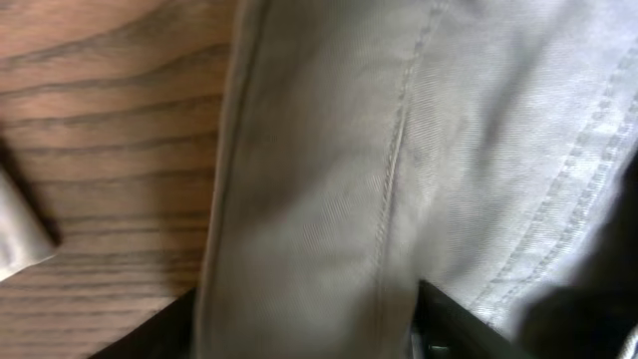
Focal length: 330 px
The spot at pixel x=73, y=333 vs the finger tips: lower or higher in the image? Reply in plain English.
The spot at pixel x=73, y=333 is lower in the image.

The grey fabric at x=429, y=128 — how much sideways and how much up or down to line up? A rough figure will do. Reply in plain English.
29 millimetres to the right and 47 millimetres up in the gripper's frame.

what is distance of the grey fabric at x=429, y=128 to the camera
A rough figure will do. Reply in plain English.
I'd say 84 millimetres.

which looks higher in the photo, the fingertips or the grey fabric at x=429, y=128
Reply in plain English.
The grey fabric at x=429, y=128 is higher in the photo.

